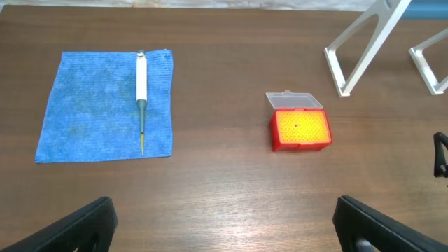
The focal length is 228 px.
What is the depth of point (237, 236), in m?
0.459
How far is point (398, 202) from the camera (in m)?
0.513
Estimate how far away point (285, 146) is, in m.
0.509
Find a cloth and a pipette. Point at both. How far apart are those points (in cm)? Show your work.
Cloth: at (91, 105), depth ≈ 55.1 cm
Pipette: at (142, 78), depth ≈ 56.2 cm
Gap across the image ≈ 13.9 cm
Depth gap = 56.2 − 55.1 = 1.1 cm
Distance = √(gap across the image² + depth gap²) = √(13.9² + 1.1²) = 13.9 cm
